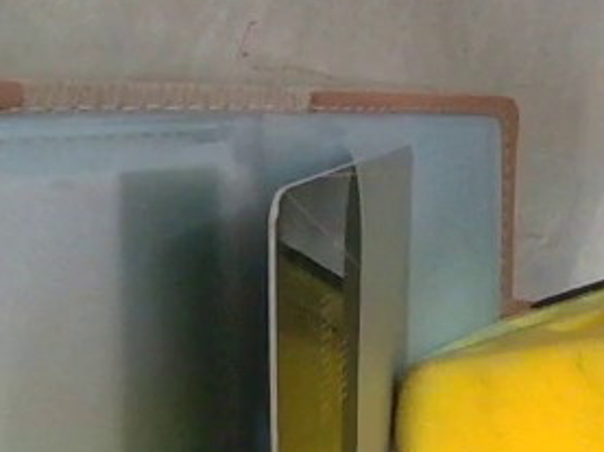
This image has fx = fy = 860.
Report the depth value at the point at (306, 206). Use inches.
3.8
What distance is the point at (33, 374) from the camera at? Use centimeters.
8.0
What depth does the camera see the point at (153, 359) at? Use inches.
3.6
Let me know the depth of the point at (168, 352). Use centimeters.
9.2
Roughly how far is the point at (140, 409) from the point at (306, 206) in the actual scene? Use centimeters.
2.8
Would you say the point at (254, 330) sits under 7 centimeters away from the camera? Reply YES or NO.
NO.
